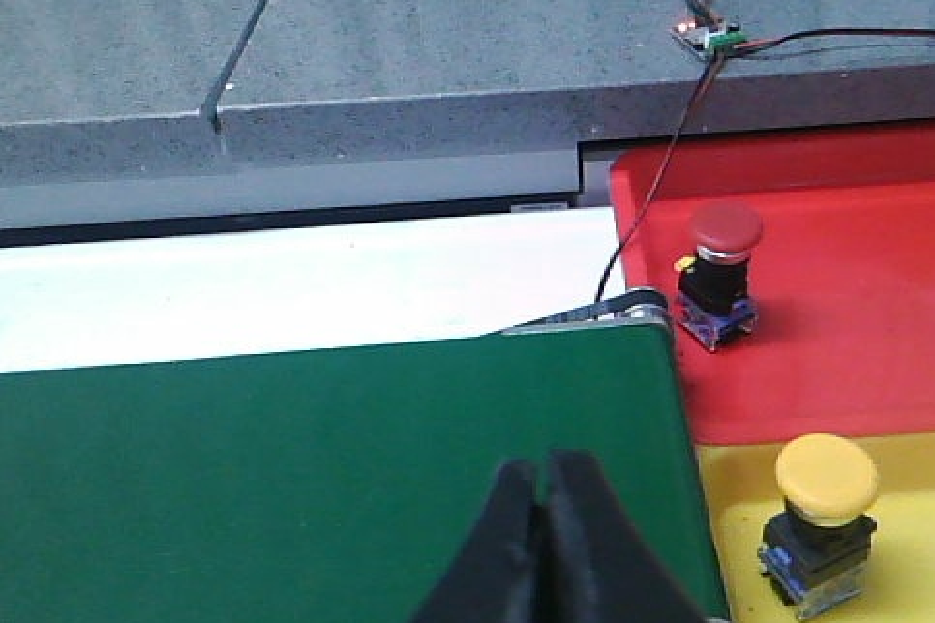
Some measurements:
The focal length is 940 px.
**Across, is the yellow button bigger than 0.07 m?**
nope

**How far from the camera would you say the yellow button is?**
0.358 m

